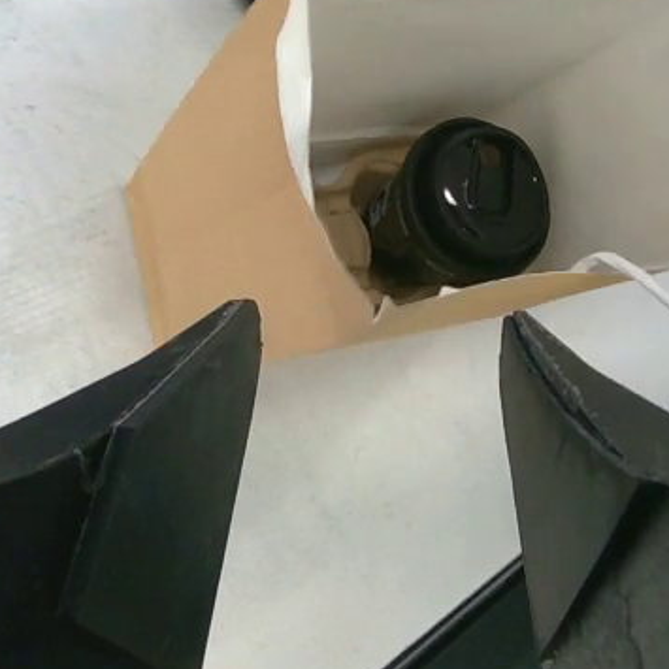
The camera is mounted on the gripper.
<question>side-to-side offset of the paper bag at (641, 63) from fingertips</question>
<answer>Approximately 0.117 m right.</answer>
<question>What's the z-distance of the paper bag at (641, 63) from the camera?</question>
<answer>Estimated at 0.353 m.</answer>
